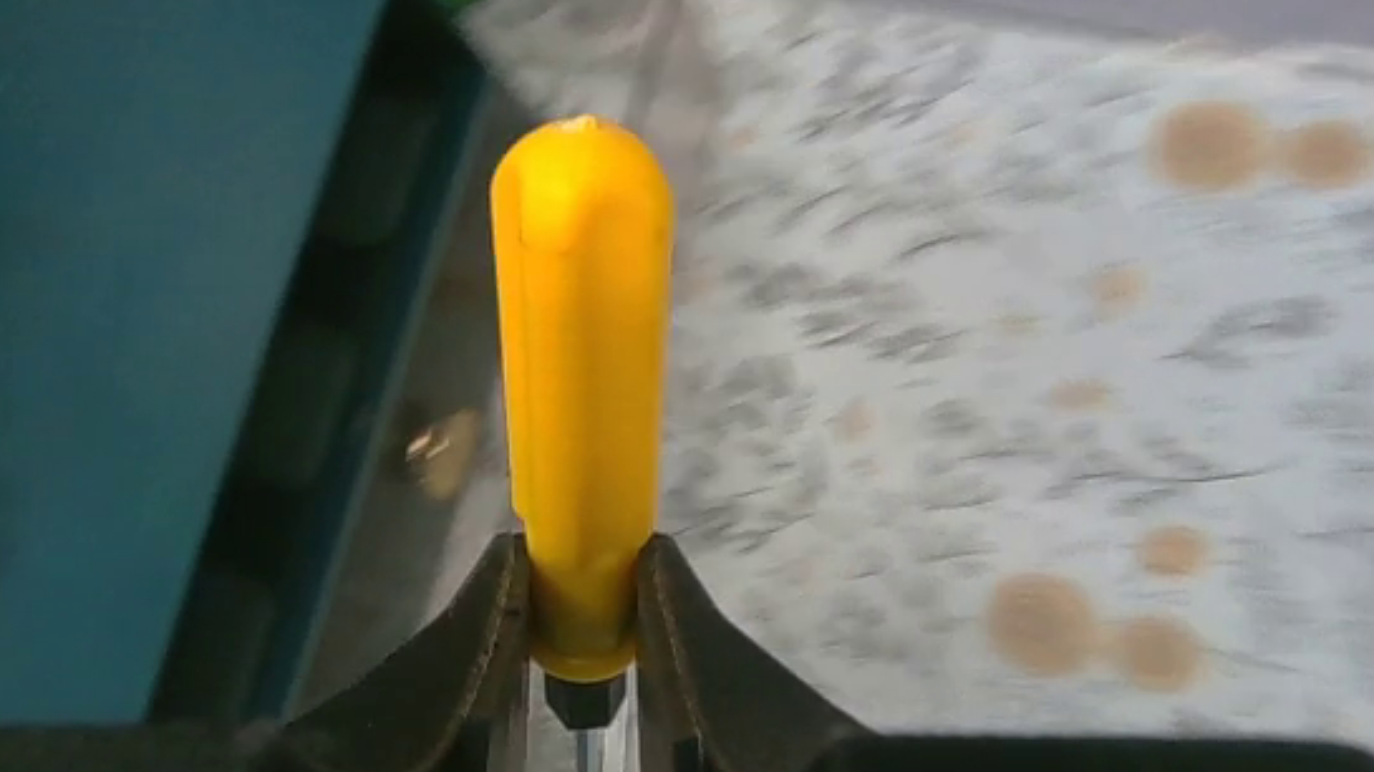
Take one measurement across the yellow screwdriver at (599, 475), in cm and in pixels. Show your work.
Actual size ≈ 1.8 cm
Edge pixels: (510, 475), (656, 475)
Size in pixels = 656 − 510 = 146 px
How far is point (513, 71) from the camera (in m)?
0.523
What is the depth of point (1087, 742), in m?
0.034
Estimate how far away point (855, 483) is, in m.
0.419
